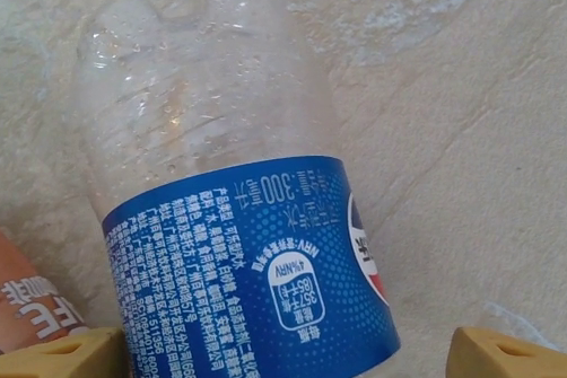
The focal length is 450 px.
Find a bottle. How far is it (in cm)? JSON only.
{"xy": [261, 332], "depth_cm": 7.5}
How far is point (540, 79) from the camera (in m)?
0.128
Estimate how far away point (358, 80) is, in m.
0.139
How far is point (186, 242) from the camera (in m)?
0.078
